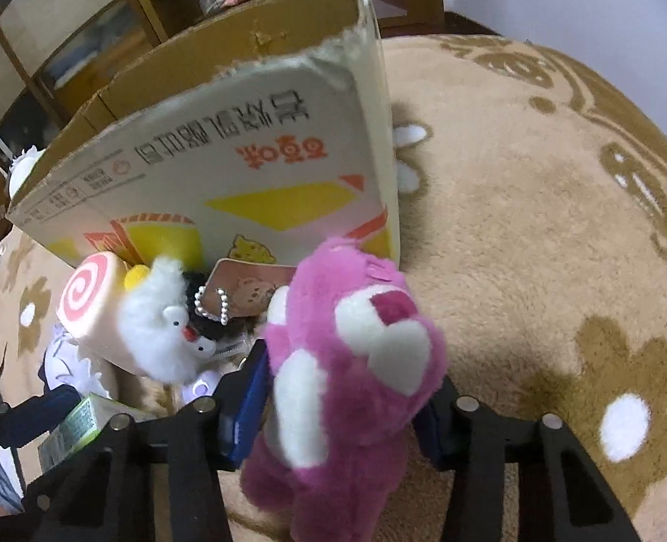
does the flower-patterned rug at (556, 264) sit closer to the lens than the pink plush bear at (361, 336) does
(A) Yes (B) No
(B) No
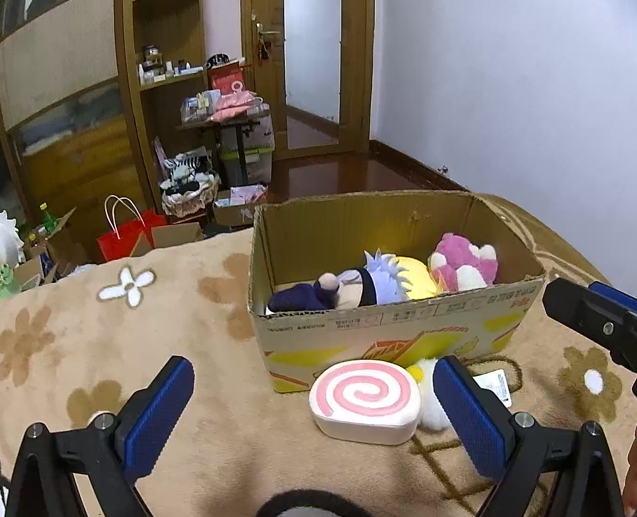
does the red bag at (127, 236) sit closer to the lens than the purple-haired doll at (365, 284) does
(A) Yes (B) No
(B) No
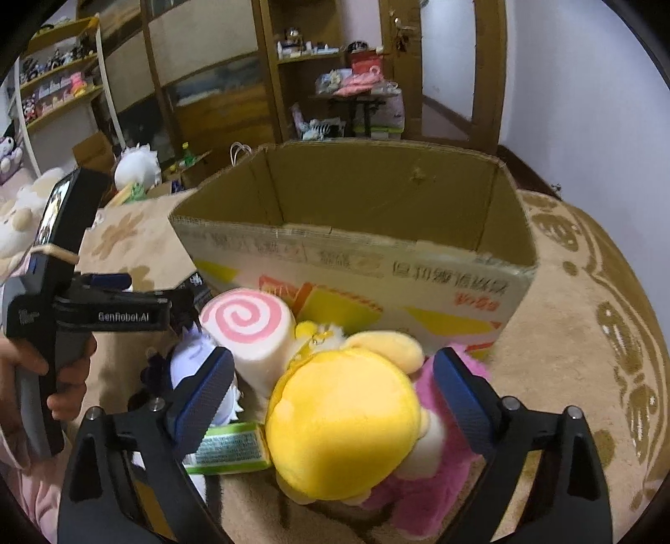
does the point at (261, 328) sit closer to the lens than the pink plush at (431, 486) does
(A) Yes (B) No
(B) No
